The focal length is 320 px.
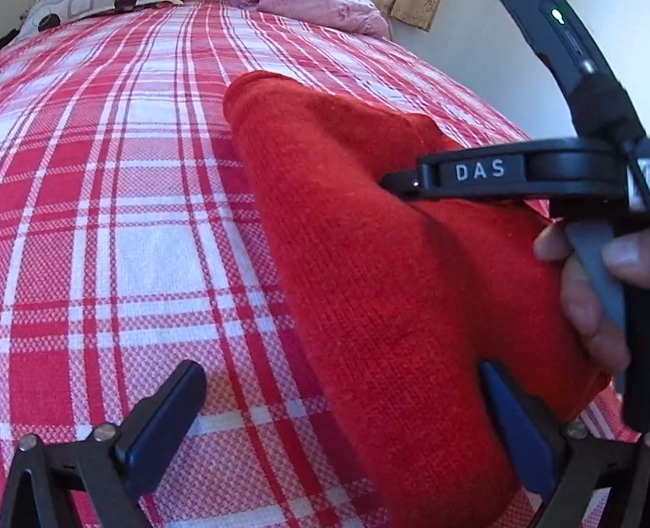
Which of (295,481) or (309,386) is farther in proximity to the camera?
(309,386)

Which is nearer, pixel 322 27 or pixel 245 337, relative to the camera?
pixel 245 337

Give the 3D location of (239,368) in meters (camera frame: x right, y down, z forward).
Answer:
(-0.035, 0.043, 0.124)

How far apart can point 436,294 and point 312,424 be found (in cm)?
7.1

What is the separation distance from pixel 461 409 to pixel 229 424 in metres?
0.08

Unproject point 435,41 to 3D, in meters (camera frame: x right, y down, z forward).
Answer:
(0.650, -1.357, 1.526)

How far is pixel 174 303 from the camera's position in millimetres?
134

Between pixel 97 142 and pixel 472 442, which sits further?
pixel 97 142

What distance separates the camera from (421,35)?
1476 millimetres

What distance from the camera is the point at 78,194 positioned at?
152 mm

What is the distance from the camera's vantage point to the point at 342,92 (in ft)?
1.24

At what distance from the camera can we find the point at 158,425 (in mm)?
75

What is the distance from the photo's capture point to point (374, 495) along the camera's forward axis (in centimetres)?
10.1

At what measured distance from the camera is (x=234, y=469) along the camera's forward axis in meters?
0.10

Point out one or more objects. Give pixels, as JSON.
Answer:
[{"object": "plaid bedspread", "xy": [59, 227]}]

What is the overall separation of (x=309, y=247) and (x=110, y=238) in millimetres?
109

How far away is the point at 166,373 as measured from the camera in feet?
0.37

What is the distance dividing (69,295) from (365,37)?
1212mm
